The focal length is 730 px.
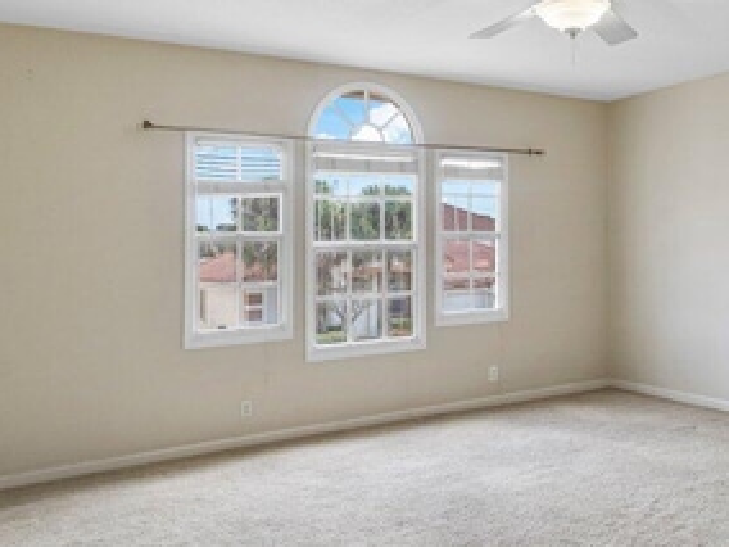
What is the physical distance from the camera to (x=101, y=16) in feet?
14.5

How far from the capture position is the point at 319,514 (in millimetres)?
3821

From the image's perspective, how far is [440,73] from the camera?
5.57 meters

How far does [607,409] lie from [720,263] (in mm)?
1482

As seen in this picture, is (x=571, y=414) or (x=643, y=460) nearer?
(x=643, y=460)

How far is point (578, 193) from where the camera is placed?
640 cm

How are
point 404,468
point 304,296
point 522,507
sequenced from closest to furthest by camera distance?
1. point 522,507
2. point 404,468
3. point 304,296

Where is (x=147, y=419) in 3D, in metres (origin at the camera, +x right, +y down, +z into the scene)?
(-1.31, 0.91, 4.94)

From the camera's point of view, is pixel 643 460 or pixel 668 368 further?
pixel 668 368

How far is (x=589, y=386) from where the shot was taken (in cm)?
645

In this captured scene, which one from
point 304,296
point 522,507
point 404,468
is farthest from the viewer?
point 304,296

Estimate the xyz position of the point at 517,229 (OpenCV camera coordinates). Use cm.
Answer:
(134, -38, 612)

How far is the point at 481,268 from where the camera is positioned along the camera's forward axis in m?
6.09

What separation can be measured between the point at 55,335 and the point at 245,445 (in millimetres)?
1371

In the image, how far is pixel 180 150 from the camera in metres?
4.98

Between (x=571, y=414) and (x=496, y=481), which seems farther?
(x=571, y=414)

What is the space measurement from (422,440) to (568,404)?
152 cm

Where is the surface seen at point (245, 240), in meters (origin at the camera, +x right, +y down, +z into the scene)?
(-0.77, -0.24, 5.20)

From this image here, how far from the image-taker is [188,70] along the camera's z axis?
499 cm

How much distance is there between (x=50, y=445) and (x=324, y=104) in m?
2.79

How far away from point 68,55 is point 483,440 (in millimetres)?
3594

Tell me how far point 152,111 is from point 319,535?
287cm

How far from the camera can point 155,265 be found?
493 centimetres
